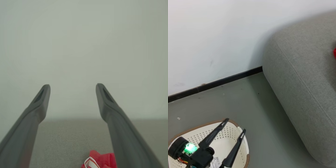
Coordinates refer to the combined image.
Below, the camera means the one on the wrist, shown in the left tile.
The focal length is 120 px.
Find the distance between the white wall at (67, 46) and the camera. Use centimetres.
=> Its depth is about 40.3 centimetres.
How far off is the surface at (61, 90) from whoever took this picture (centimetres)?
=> That's 48.5 centimetres.
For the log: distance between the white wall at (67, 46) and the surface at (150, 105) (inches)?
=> My estimate is 23.4 inches.
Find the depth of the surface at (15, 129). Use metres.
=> About 0.060 metres from the camera.
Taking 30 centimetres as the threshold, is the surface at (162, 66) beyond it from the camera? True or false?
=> True.
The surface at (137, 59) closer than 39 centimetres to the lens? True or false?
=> False.
